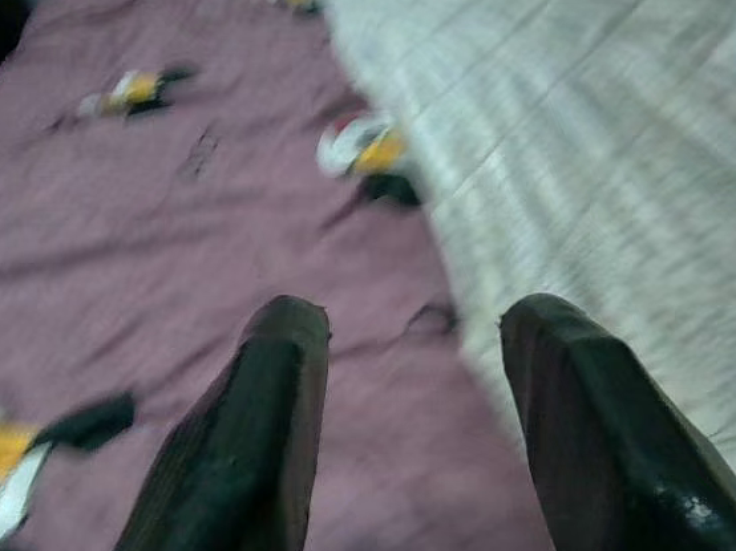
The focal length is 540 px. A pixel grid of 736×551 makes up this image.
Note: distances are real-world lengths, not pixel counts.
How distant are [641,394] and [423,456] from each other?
188mm

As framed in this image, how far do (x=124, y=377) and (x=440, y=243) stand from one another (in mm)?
198

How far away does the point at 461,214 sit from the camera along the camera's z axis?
1.193 ft

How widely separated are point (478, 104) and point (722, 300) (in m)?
0.267

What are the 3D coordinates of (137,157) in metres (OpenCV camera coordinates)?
(-0.202, -0.104, 0.481)

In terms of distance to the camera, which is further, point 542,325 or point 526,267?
point 526,267

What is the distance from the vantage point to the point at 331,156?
1.353 ft

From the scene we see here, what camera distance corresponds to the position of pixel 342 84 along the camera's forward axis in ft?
1.633

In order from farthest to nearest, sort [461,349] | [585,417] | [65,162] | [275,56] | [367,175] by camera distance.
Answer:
[275,56]
[65,162]
[367,175]
[461,349]
[585,417]

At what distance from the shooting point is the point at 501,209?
35.8 cm

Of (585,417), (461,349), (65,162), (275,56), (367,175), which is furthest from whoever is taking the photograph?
(275,56)

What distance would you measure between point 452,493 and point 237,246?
0.205 metres

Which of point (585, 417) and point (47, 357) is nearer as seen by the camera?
point (585, 417)

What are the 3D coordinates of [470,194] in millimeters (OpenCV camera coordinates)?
(72, -56, 377)

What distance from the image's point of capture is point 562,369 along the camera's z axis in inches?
2.93

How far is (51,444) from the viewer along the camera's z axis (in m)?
0.259

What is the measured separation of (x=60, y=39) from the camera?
0.817 metres

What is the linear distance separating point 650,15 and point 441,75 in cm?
21.7

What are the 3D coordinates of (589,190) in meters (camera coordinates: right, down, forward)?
(0.145, -0.056, 0.353)

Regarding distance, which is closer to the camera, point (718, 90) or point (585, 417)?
point (585, 417)

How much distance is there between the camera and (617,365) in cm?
6.9

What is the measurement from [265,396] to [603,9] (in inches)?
24.91

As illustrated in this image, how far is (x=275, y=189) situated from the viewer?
0.392 metres
